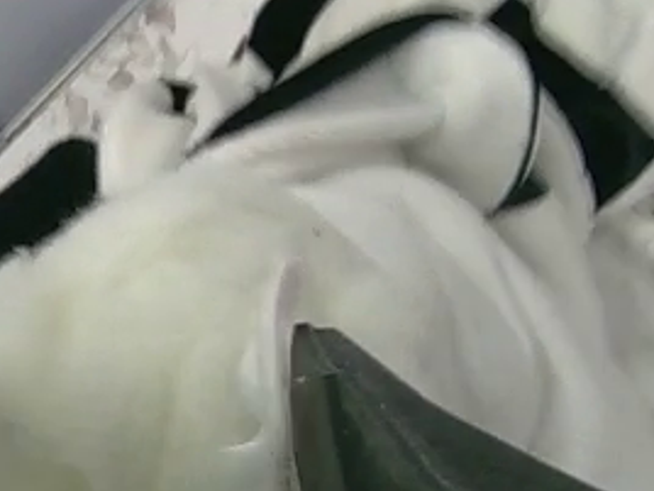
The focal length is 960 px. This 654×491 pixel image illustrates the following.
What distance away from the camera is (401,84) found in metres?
0.316

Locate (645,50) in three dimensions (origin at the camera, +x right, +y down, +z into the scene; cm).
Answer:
(14.9, -9.3, 48.5)

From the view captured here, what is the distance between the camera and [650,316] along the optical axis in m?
0.463

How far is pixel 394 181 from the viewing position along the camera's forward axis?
0.848 feet

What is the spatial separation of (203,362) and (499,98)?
0.622 ft

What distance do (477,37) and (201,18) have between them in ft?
1.181

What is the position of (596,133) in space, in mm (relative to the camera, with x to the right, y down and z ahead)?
(123, -53, 473)

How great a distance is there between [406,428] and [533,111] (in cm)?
24.0

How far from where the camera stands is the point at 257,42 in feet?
1.762

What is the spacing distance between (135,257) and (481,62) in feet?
0.597

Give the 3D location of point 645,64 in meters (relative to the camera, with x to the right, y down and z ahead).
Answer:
(0.148, -0.086, 0.482)

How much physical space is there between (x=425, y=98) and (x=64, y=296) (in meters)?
0.171

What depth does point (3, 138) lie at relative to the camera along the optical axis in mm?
725

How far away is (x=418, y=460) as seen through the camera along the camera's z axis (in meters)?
0.093

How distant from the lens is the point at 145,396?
15.6 centimetres

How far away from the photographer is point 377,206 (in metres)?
0.237

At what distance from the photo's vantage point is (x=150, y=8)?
0.676 metres
